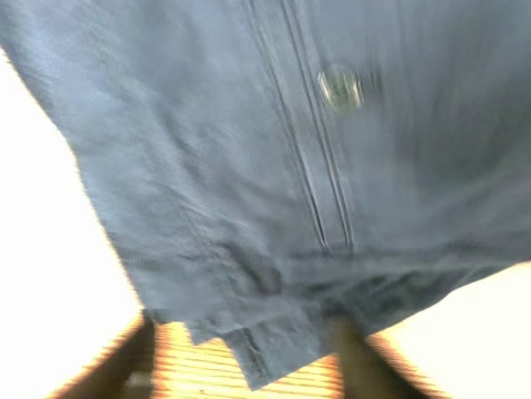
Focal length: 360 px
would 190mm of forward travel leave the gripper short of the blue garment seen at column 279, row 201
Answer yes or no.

No

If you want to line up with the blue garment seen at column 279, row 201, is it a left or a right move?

Right

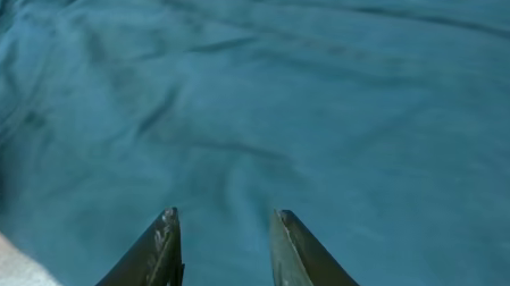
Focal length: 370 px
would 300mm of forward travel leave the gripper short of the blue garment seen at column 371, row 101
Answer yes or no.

No

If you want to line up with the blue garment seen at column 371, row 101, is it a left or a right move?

Right

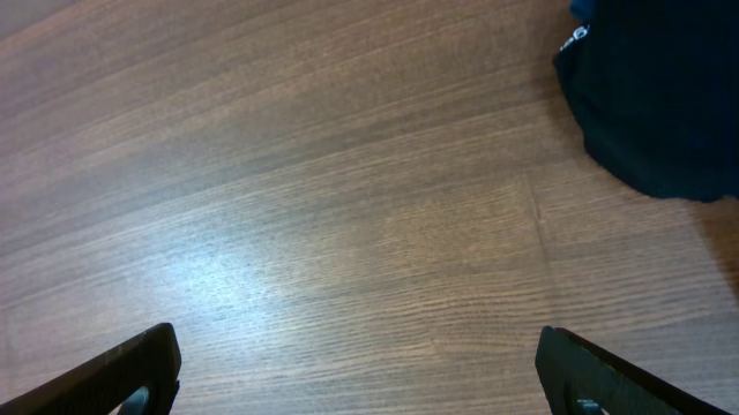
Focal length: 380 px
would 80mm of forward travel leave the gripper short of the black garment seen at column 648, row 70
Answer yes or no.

Yes

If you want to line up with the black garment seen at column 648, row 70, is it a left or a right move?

Right

